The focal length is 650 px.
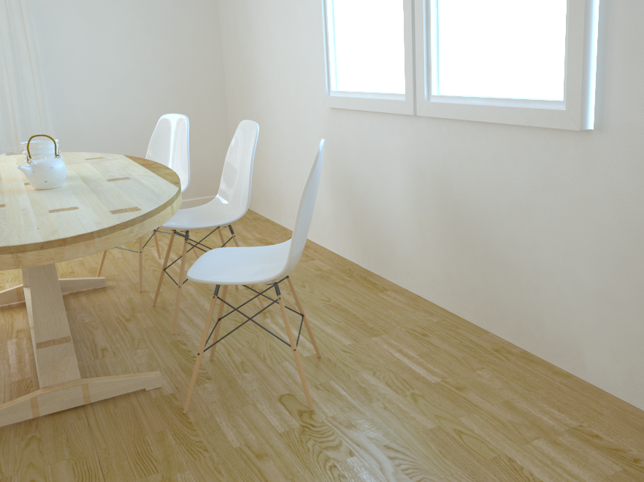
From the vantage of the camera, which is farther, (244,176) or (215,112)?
(215,112)

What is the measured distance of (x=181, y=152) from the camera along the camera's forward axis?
3.71 meters

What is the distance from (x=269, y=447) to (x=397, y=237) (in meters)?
1.52

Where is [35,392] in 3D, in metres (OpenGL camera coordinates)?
(-0.99, -0.52, -2.28)

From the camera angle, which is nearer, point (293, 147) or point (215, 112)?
point (293, 147)

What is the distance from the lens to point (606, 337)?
2.20 metres

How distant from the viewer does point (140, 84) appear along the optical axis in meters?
5.03

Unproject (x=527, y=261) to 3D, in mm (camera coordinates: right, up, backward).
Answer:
(791, -78, -2480)

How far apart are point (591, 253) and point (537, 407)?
55 centimetres

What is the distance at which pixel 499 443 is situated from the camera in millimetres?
1993

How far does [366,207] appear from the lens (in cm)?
354

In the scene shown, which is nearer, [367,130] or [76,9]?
[367,130]

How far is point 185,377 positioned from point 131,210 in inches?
30.4

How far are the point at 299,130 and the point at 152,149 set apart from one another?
3.05 ft

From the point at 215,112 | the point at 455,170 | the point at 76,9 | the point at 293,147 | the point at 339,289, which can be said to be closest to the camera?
the point at 455,170

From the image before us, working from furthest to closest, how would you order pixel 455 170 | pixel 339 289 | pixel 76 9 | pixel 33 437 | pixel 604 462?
pixel 76 9, pixel 339 289, pixel 455 170, pixel 33 437, pixel 604 462

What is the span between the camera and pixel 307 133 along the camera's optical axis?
13.3 feet

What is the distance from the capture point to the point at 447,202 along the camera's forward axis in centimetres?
287

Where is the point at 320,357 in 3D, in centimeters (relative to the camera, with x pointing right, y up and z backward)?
(0, -47, -262)

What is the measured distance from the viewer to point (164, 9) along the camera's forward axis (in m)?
4.98

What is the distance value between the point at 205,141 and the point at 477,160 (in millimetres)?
3211

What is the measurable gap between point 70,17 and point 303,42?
1960mm

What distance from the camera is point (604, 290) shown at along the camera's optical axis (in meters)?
2.17
